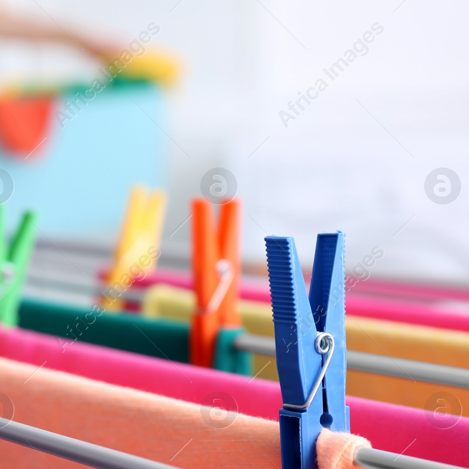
What is the longest measurement of the yellow clothespin located at (135, 243)? 0.067 m
What does the orange clothespin located at (214, 276) measure lengthwise? 0.070 m
How far off is the yellow clothespin located at (135, 243) from whoever took this picture? 0.648 m
How distant is the green clothespin located at (0, 277) from the orange clothespin located at (214, 276)? 0.098 m
